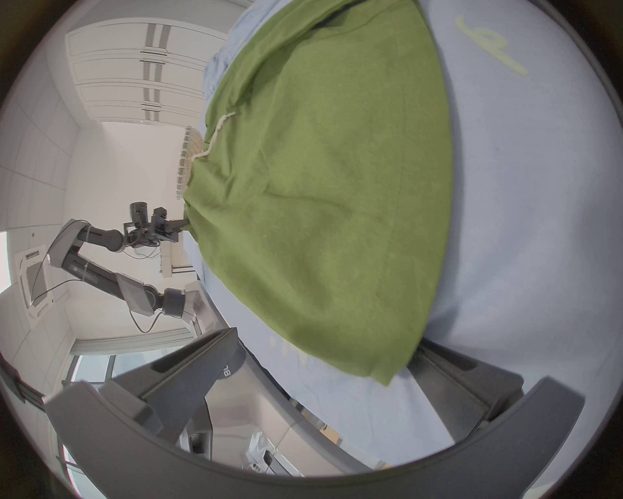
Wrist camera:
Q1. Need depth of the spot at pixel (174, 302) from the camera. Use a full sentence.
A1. The z-distance from the camera to the spot at pixel (174, 302) is 45.0 cm.

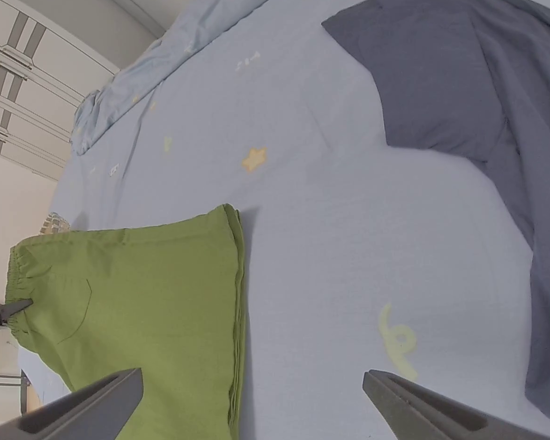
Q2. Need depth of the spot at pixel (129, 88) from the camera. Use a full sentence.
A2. The z-distance from the camera to the spot at pixel (129, 88) is 67.3 cm.

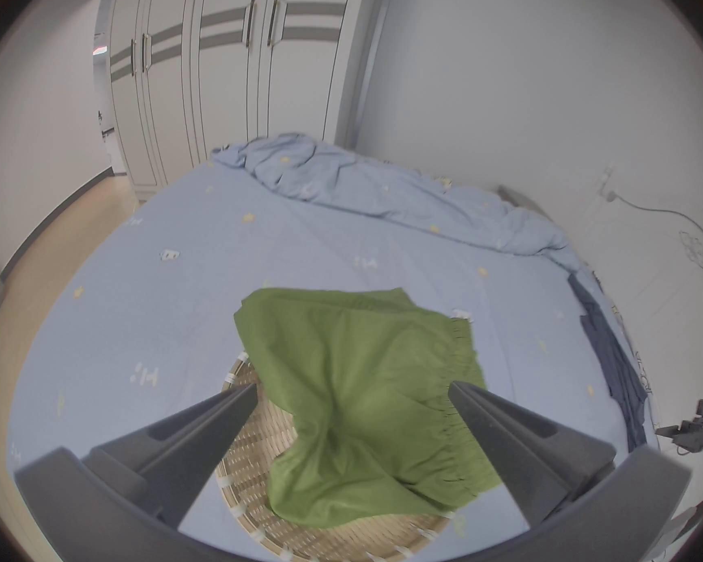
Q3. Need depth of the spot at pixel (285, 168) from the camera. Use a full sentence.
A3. The z-distance from the camera to the spot at pixel (285, 168) is 57.2 cm.

